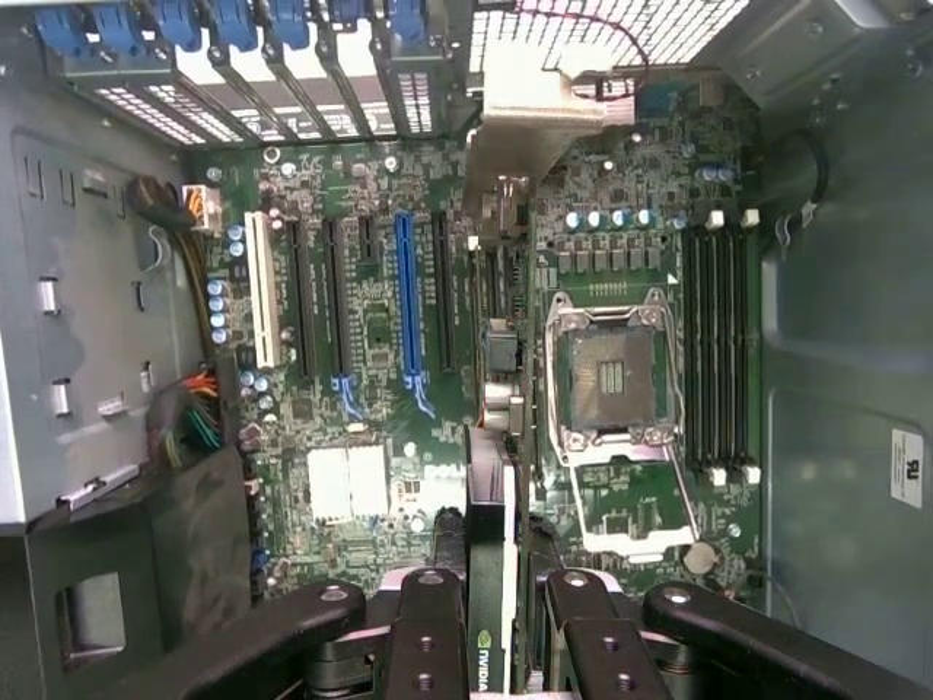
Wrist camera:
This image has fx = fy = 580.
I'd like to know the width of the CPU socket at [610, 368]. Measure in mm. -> Just about 77 millimeters.
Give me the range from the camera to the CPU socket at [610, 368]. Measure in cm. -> Its depth is about 33.8 centimeters.
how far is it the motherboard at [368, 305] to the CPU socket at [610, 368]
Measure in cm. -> roughly 14.6 centimeters
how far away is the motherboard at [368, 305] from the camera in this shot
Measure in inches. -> 13.1 inches or so.
